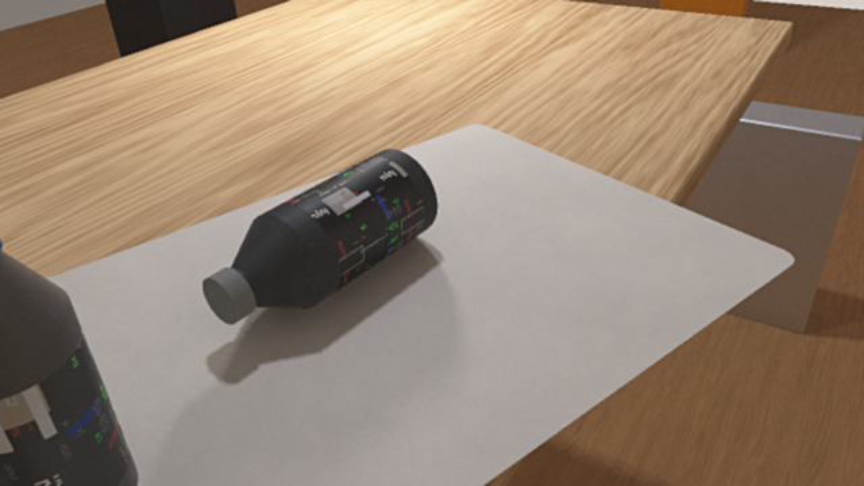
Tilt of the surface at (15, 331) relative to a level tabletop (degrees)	61
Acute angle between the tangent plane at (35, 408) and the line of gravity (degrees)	0
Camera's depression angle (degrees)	32
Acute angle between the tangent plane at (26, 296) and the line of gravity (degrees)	29
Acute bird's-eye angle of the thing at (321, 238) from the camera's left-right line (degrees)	51
